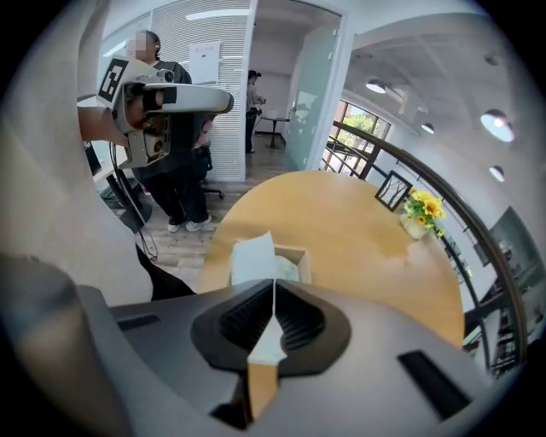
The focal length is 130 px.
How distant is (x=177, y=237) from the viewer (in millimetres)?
1054

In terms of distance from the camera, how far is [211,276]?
0.729 feet

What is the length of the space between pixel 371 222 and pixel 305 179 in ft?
0.989

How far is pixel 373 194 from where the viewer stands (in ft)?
1.735

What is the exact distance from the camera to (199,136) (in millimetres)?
147

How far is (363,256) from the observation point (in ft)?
0.967

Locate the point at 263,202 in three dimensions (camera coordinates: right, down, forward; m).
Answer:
(-0.030, -0.044, 0.384)

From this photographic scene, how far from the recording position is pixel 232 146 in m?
1.382

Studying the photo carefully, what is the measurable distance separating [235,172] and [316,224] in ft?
5.095

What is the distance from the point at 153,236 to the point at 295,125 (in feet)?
8.307

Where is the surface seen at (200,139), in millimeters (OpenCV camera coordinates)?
(-103, -111, 153)

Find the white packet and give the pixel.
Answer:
(253, 259)

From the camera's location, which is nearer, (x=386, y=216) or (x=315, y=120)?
(x=386, y=216)

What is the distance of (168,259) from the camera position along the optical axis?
0.908m

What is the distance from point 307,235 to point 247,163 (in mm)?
2155

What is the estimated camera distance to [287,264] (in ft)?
0.603

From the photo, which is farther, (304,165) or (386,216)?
(304,165)

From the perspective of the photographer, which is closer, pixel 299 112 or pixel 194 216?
pixel 194 216
